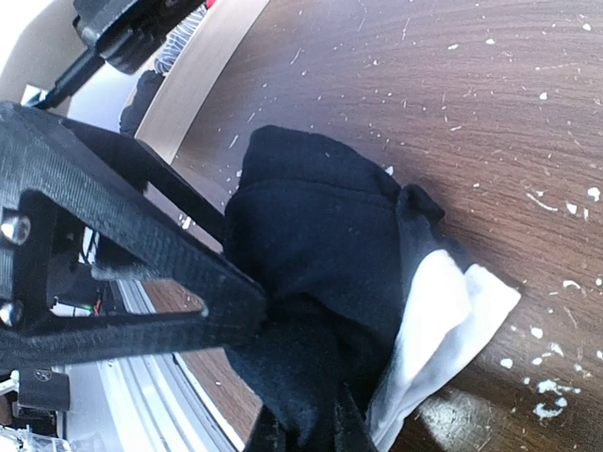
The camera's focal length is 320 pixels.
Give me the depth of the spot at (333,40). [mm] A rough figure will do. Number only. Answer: 191
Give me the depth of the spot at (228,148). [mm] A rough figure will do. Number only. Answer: 238
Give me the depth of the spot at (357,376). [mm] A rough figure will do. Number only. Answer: 81
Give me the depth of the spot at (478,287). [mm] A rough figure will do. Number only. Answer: 89
